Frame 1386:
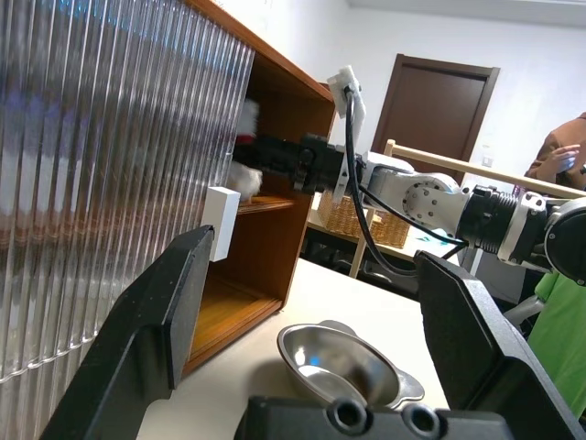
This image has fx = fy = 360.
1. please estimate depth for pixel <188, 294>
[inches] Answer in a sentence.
The depth is 3.2 in.
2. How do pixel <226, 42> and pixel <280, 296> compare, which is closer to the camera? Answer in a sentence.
That would be pixel <226, 42>.
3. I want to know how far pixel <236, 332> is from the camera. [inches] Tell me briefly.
Approximately 16.2 in.
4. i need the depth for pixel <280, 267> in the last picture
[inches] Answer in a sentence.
That's 20.0 in.
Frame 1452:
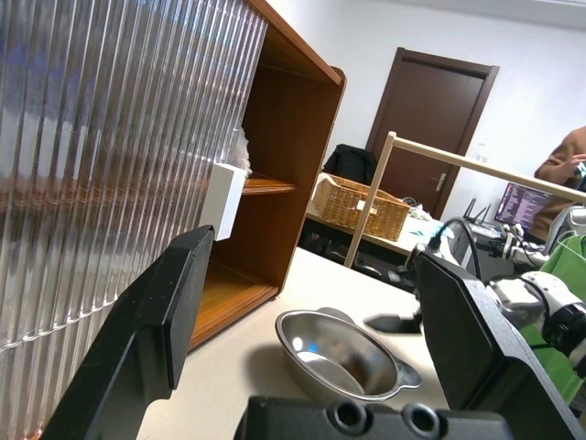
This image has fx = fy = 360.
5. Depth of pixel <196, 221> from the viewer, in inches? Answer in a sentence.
It's about 10.8 in away.
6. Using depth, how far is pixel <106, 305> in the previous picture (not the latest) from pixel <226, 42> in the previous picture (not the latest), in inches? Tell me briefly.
Estimated: 7.4 in.
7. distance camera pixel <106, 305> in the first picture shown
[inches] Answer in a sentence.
Its depth is about 8.6 in.
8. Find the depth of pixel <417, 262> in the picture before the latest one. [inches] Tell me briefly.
Maybe 4.4 in.
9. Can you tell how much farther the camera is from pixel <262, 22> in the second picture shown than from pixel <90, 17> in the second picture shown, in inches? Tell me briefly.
Roughly 4.2 in.
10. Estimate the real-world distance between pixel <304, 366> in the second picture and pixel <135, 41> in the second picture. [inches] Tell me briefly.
Just about 11.2 in.
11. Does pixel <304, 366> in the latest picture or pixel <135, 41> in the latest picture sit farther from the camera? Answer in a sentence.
Pixel <304, 366> in the latest picture lies farther out.
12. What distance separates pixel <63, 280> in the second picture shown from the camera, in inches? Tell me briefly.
Maybe 7.3 in.
